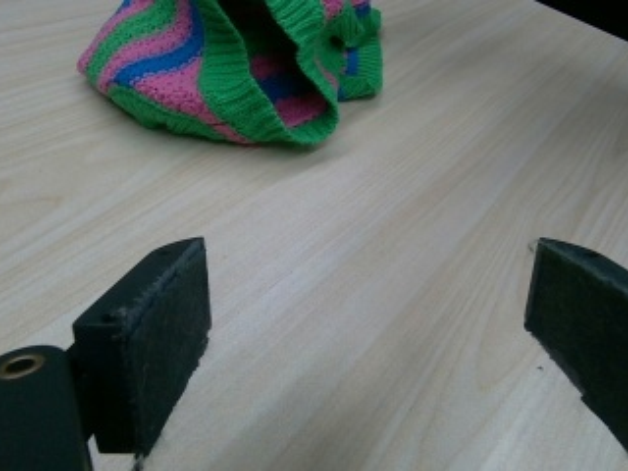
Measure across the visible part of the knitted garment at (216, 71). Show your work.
Physical size: about 16.7 cm
Edges: (81, 71), (379, 71)
Size in pixels = 379 - 81 = 298 px
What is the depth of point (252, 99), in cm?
18.4
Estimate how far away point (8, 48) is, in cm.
22.7
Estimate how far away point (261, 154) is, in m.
0.206
